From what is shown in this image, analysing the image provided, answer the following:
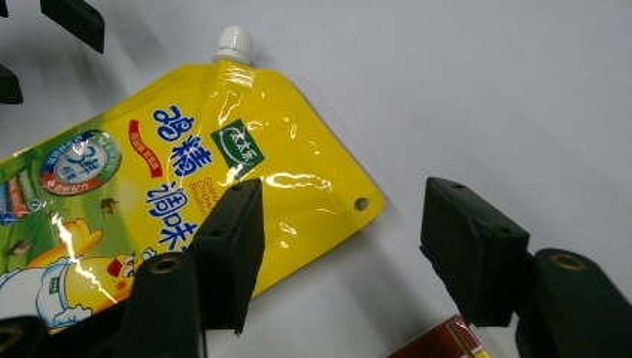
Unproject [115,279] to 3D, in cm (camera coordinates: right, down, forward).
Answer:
(-9.1, 4.6, 14.6)

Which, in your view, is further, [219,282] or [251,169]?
[251,169]

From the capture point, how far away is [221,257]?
0.07 m

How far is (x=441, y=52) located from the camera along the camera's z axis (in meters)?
0.18

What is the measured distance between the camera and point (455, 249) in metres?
0.08

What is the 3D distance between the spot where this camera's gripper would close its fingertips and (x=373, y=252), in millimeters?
46

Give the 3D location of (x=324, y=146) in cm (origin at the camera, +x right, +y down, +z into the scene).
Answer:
(0.4, -1.6, 16.2)

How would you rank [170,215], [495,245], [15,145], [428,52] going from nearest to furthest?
[495,245] < [170,215] < [428,52] < [15,145]

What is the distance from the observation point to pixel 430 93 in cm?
17.4

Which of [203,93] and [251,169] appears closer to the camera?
[251,169]

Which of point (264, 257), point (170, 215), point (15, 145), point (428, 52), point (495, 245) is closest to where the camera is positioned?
point (495, 245)

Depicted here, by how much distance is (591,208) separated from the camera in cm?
13.6

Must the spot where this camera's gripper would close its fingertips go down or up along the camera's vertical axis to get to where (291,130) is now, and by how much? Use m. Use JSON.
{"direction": "up", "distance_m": 0.032}

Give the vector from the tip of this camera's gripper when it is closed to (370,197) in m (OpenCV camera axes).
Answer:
(0.016, 0.002, 0.033)

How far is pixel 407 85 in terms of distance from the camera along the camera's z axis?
0.18 meters

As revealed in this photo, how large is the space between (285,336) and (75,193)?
0.431 ft

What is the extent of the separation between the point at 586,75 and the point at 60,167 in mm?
279

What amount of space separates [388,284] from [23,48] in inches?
13.37

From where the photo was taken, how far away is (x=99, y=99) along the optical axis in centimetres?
22.5

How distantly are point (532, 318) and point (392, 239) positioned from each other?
0.08 metres

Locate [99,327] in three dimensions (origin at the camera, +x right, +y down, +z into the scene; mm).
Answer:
(-42, 29, 63)

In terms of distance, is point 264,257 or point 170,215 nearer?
point 264,257

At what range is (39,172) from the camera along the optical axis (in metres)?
0.18

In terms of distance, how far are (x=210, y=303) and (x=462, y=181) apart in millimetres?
125

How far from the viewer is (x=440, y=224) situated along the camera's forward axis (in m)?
0.09

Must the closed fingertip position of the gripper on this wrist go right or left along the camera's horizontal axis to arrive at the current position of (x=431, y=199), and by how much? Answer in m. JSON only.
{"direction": "right", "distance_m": 0.025}

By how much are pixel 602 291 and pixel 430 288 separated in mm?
83
